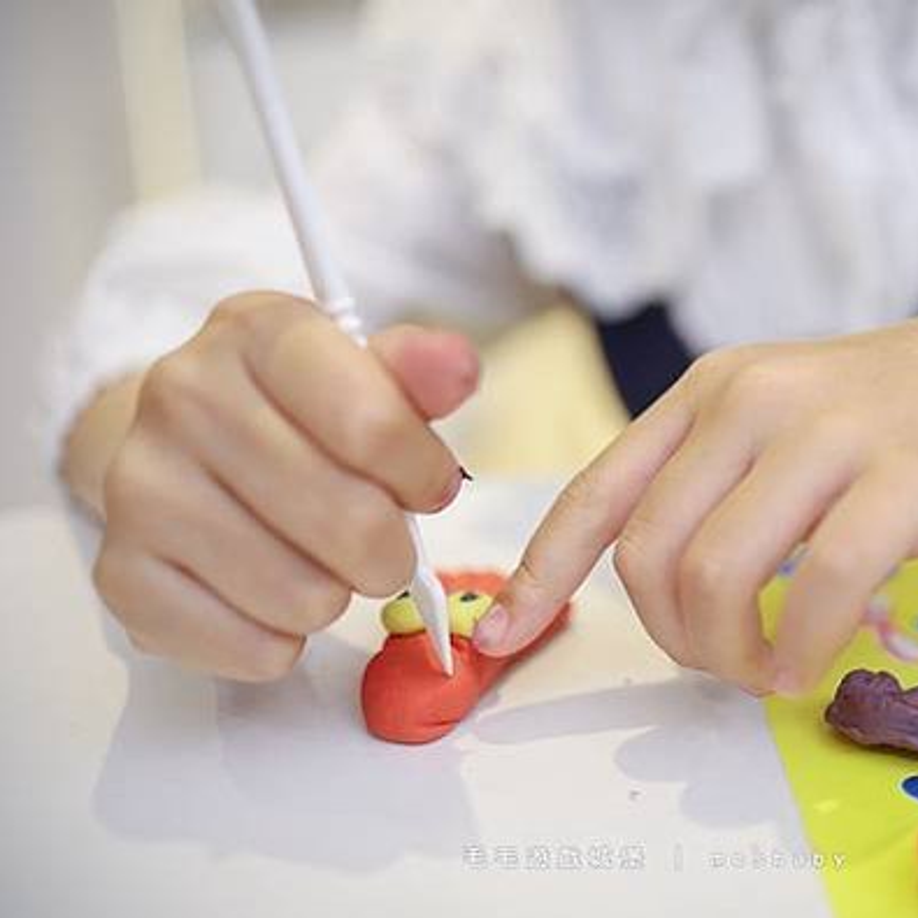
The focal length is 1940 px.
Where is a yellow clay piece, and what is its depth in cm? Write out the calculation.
Location: (456, 607)
Endpoints: (382, 619), (489, 605)
Size in pixels = √((489 − 382)² + (619 − 605)²) = 108 px
Actual size ≈ 2.5 cm
Distance from the camera = focal length × actual size / size in pixels = 1940 × 2.5 / 108 = 44.9 cm
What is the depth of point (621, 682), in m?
0.45
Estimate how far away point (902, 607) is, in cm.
47.8
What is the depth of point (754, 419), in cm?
41.7
